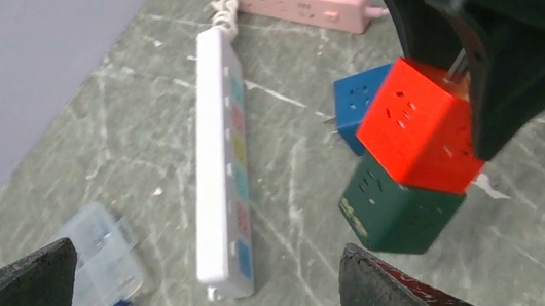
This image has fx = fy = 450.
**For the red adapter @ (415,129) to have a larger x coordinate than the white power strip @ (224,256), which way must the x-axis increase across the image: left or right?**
Right

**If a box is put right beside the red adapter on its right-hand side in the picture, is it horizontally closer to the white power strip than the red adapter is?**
No

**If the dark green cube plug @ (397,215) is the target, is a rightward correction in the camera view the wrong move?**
No

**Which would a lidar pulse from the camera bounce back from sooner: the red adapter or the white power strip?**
The red adapter

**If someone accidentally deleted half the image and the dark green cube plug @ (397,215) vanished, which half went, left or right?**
Right

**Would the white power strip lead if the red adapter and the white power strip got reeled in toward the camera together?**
No

